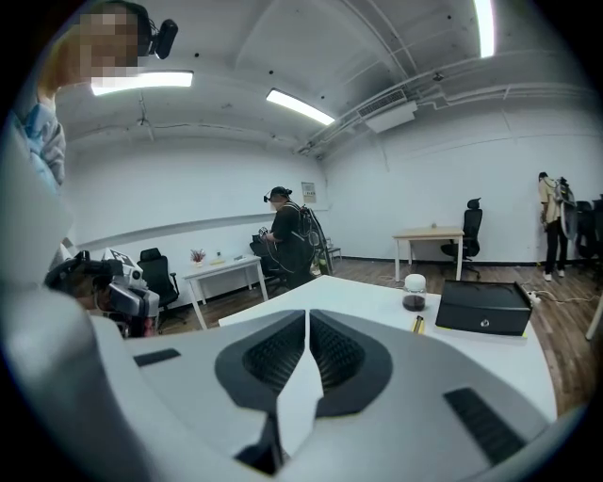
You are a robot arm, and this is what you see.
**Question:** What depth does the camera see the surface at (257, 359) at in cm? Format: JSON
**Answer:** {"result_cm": 7}

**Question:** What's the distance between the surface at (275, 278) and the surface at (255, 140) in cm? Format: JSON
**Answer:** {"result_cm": 299}

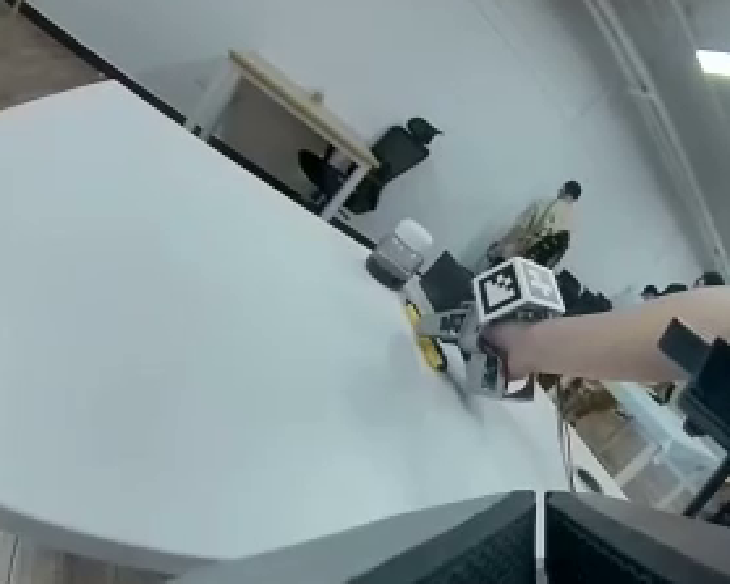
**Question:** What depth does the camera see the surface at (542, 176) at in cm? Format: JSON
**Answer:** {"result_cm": 350}

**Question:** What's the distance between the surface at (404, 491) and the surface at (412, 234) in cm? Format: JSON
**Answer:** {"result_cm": 43}

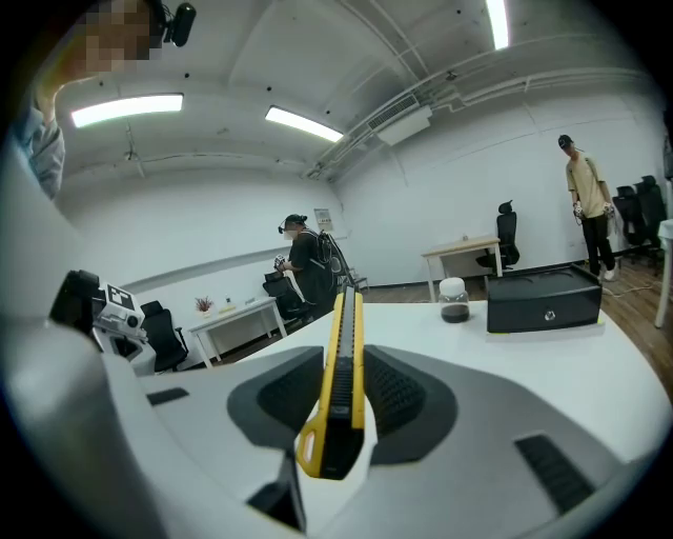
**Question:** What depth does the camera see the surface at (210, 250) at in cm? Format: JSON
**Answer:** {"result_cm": 200}

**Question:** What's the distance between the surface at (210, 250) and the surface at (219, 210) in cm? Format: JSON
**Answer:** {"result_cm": 67}

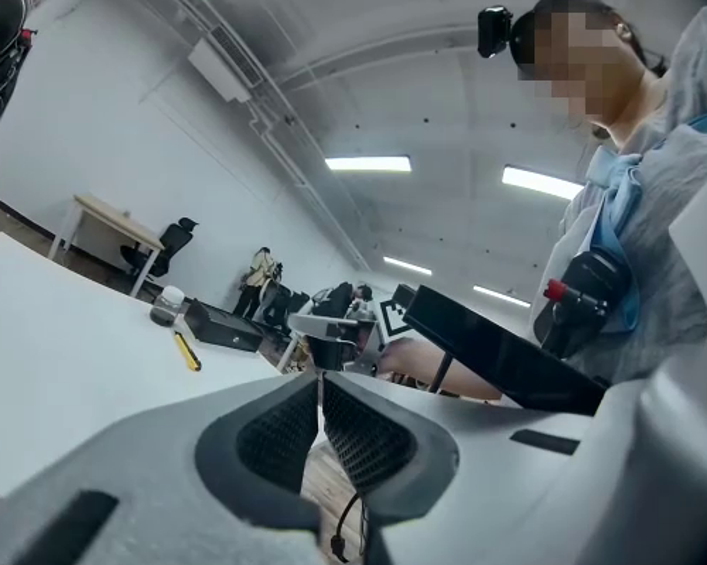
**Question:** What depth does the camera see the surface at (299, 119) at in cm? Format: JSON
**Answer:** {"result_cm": 214}

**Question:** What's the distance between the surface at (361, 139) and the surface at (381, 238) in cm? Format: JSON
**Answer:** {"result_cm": 345}

